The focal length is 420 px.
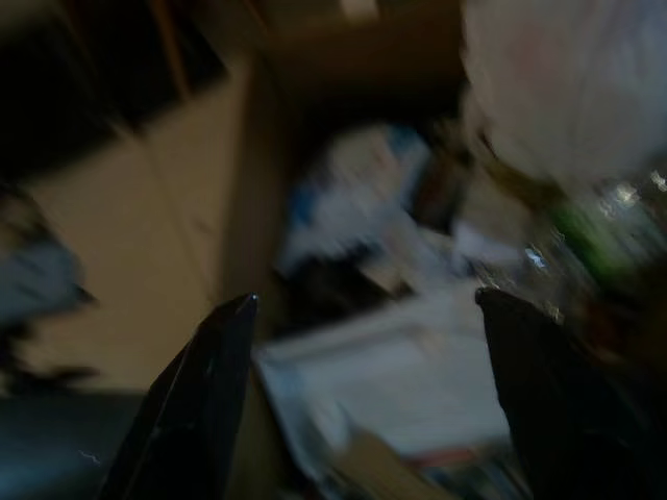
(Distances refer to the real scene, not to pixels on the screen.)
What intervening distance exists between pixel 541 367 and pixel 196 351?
64mm

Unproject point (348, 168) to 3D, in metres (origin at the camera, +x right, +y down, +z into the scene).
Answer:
(0.012, -0.060, 0.335)

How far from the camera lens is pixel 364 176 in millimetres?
328

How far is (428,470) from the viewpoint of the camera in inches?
9.45

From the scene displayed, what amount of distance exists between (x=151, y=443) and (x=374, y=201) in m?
0.267

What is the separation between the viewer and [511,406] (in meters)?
0.089

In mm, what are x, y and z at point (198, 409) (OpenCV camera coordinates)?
(-22, 27, 68)

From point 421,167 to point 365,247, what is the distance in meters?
0.075

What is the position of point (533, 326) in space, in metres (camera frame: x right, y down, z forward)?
(0.040, 0.016, 0.085)

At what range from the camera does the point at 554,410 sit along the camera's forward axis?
7.1 centimetres

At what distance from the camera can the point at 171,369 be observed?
7.9cm

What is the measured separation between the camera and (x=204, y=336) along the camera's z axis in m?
0.083

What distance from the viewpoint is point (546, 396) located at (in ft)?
0.242

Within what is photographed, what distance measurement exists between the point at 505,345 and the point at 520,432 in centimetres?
1.8

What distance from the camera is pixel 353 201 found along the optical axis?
322 mm

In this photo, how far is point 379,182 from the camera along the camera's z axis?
0.322 meters
